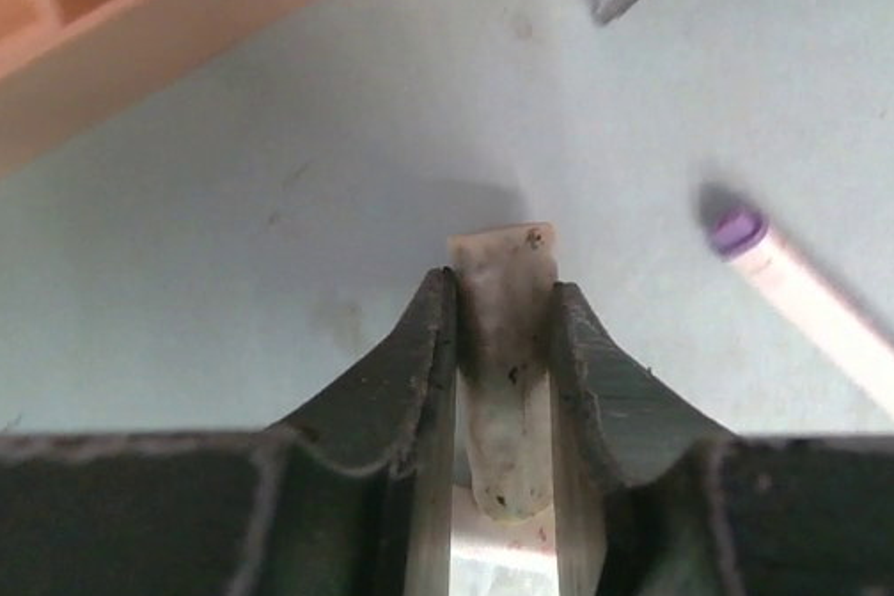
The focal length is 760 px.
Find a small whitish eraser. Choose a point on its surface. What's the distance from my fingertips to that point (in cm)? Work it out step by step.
Where the fingertips would meet: at (513, 299), depth ~ 14.9 cm
Small whitish eraser: at (502, 304), depth ~ 14.0 cm
Forward = object depth - fingertip depth = 14.0 - 14.9 = -0.9 cm
Right of the fingertips ~ -0.2 cm
Down from the fingertips ~ 0.0 cm
Distance = sqrt(forward**2 + right**2 + down**2) = sqrt((-0.9)**2 + (-0.2)**2 + 0.0**2) = 0.9 cm
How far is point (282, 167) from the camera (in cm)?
15.0
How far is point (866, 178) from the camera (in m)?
0.174
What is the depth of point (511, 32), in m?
0.159
